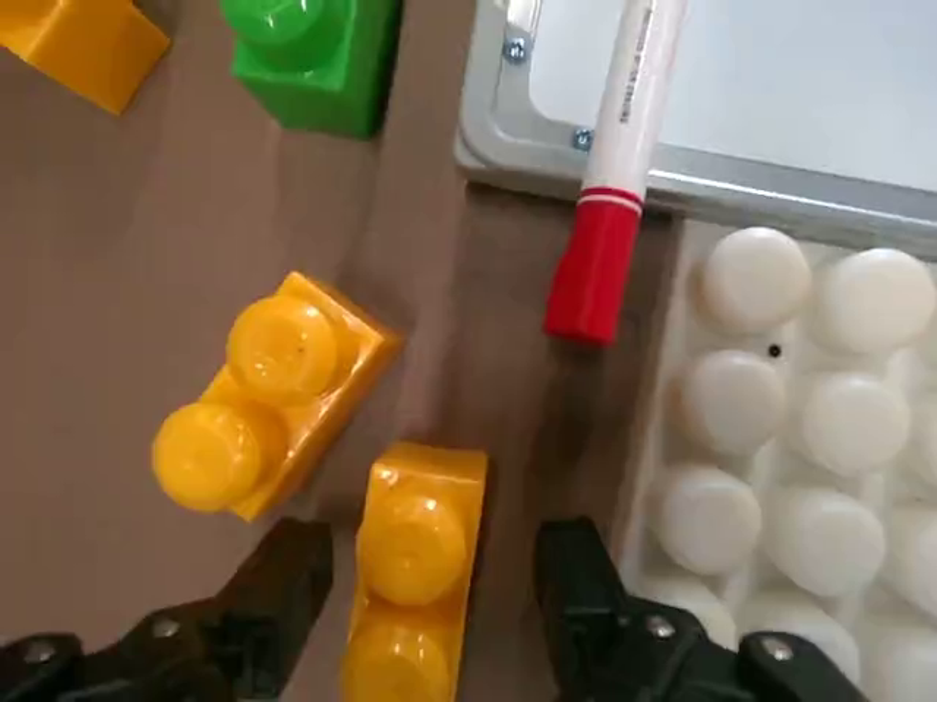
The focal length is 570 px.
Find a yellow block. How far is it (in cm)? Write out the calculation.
Location: (416, 563)
Edges: (355, 569), (470, 583)
Span in the image = √((470 - 355)² + (583 - 569)²) = 116 px
Actual span ≈ 2.9 cm
Distance from the camera = focal length · actual span / span in the image = 570 · 2.9 / 116 = 14.2 cm
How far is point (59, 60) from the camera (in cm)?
15.8
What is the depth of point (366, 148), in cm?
18.4
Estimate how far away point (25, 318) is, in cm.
19.1
